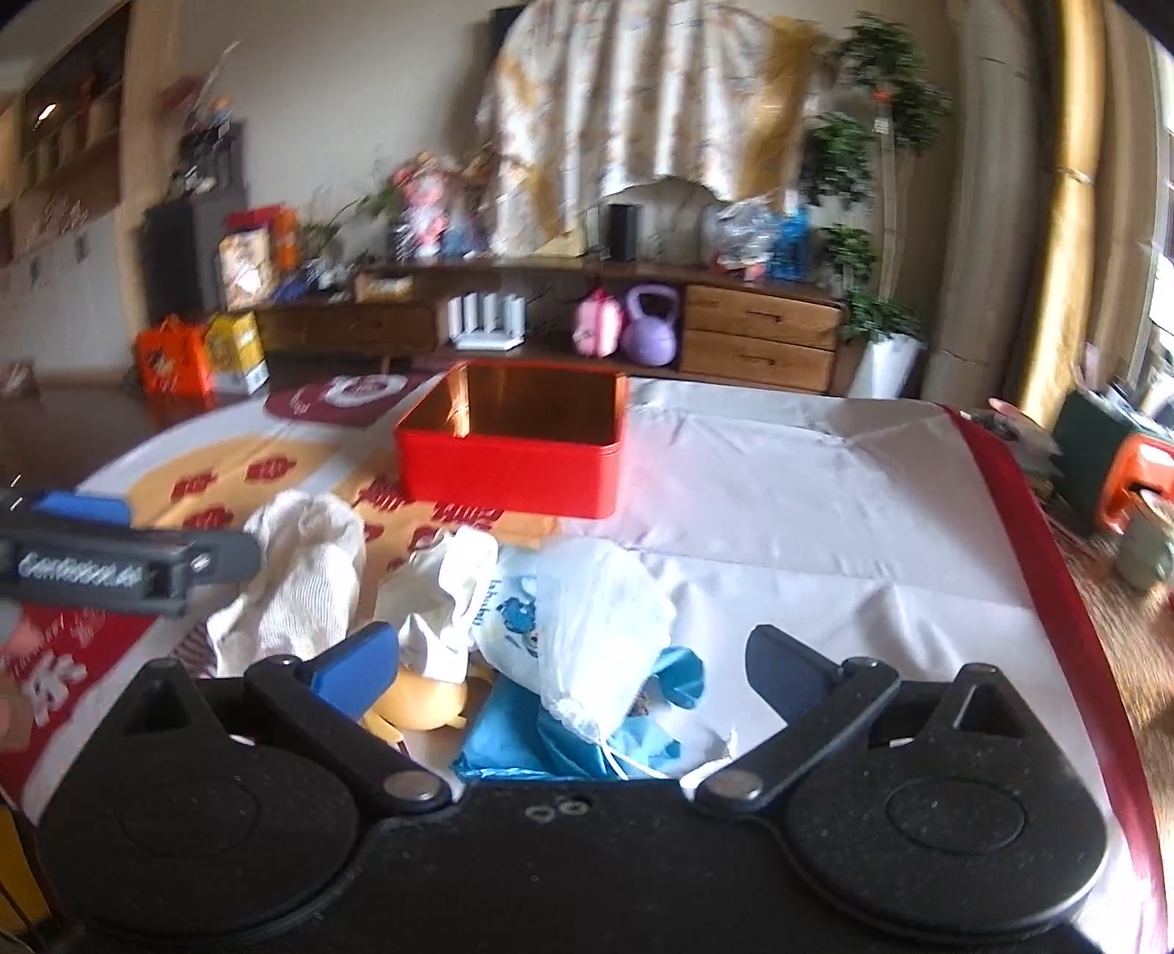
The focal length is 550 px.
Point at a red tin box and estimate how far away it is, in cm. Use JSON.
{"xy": [519, 412], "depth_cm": 57.5}
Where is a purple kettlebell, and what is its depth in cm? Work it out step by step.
Pixel: (650, 339)
Endpoints: (628, 323), (674, 327)
Size in the image = √((674 − 628)² + (327 − 323)²) = 46 px
True size ≈ 15.0 cm
Depth = focal length × true size / size in the image = 550 × 15.0 / 46 = 179.3 cm
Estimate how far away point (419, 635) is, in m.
0.24
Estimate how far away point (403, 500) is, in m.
0.44
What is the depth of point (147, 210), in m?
1.66
